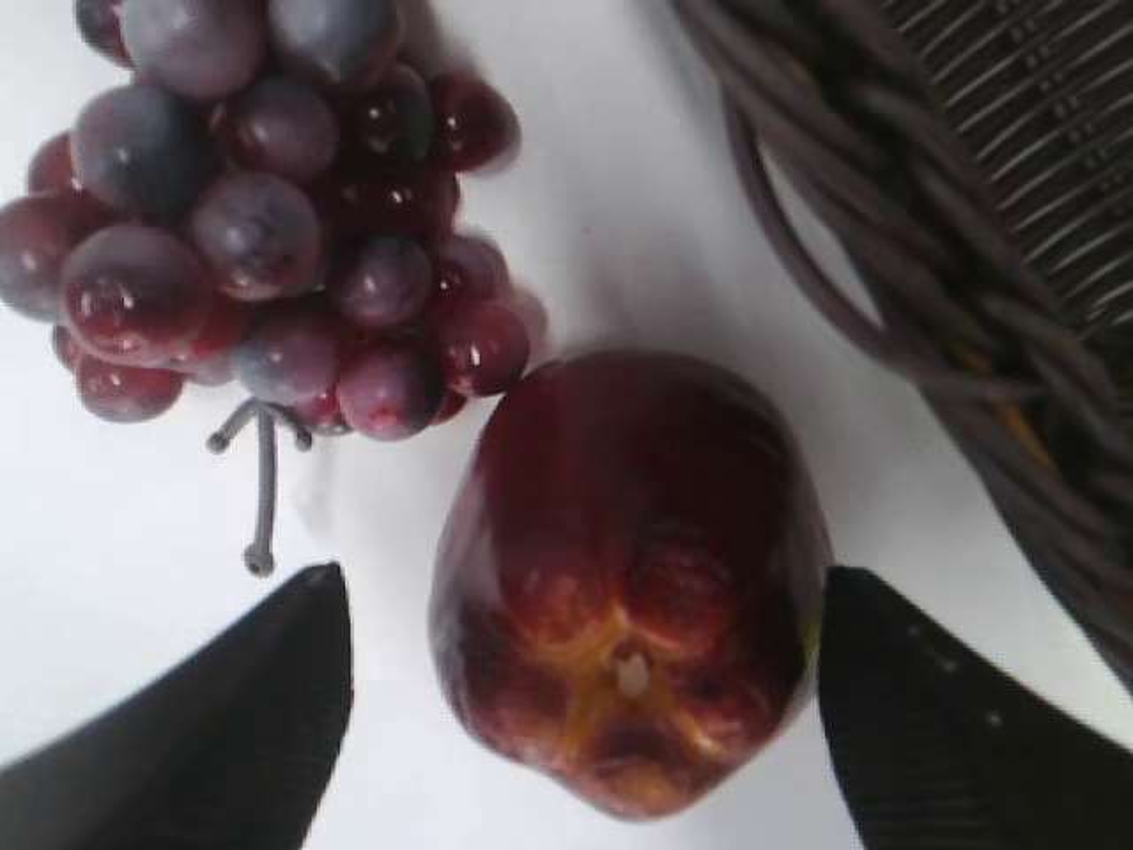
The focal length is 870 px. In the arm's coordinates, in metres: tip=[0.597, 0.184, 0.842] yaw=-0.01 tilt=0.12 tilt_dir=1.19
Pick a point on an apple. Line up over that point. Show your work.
Apple: pixel (629, 574)
Where the gripper would land: (587, 635)
Error right in the picture ~ 0.005 m
Error up in the picture ~ 0.013 m
Picture right, in the arm's axes = (cos(yaw), sin(yaw)) = (cos(-0.01), sin(-0.01)) = (1.000, -0.010)
Picture up, in the arm's axes = (-sin(yaw), cos(yaw)) = (0.010, 1.000)
Move = error right * picture right + error up * picture up = 0.005 * (1.000, -0.010) + 0.013 * (0.010, 1.000) = (0.005, 0.013) m
Target = tip + move = (0.597, 0.184) + (0.005, 0.013) = (0.602, 0.197) m
Length of the move = sqrt(0.005**2 + 0.013**2) = 0.014 m
Lined up already (within 0.02 m)? 0.014 < 0.02, so yes
